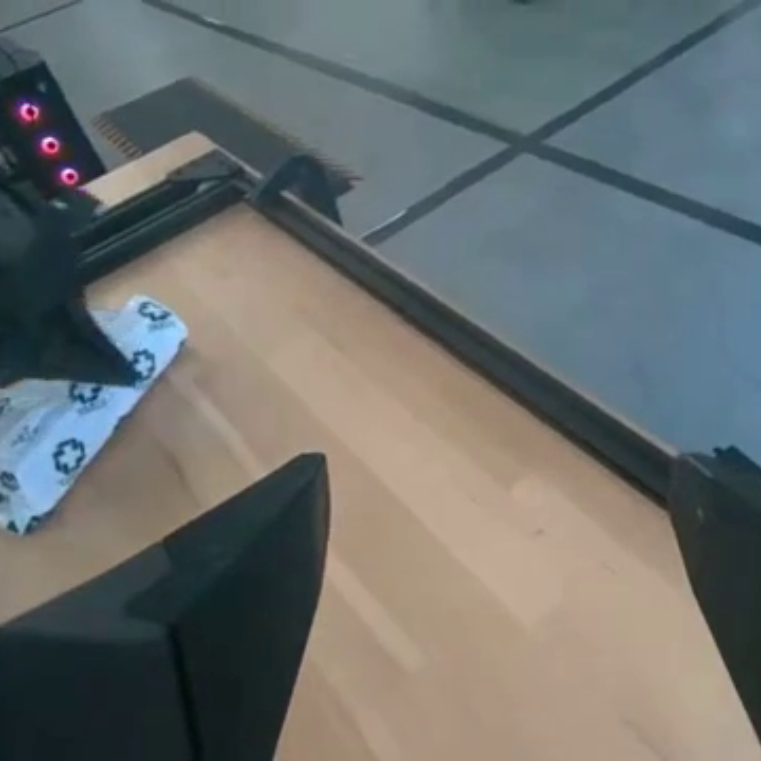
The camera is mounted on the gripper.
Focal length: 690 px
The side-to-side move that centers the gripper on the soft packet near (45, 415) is 26.5 centimetres left.
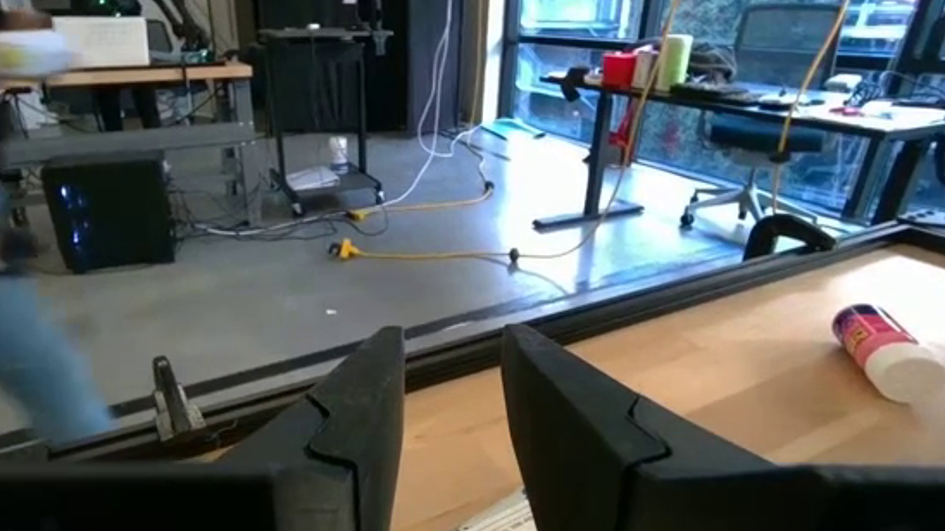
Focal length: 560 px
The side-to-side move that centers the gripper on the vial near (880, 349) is 33.4 centimetres right.
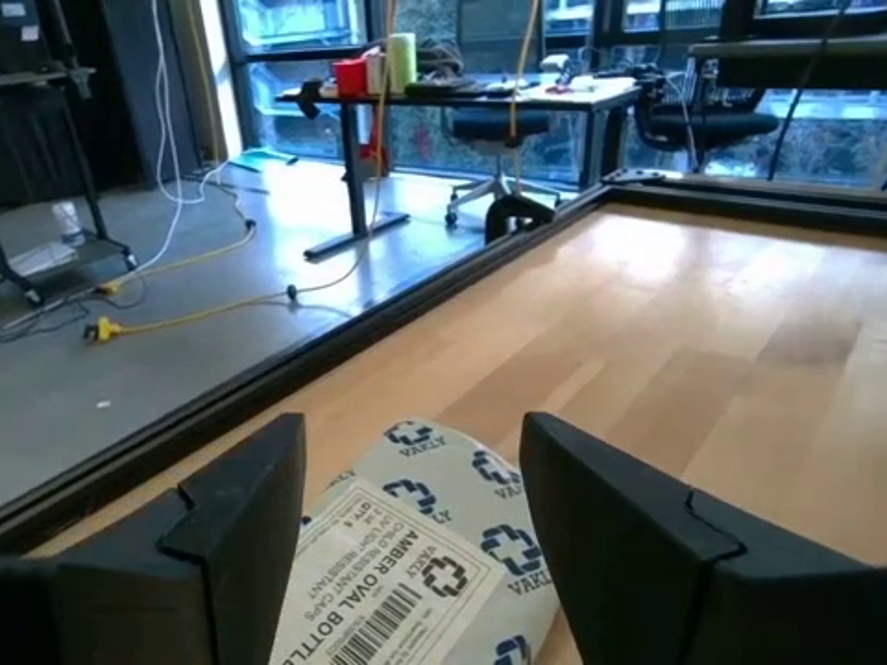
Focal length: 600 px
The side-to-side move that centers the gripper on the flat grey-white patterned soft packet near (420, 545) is 1.4 centimetres right.
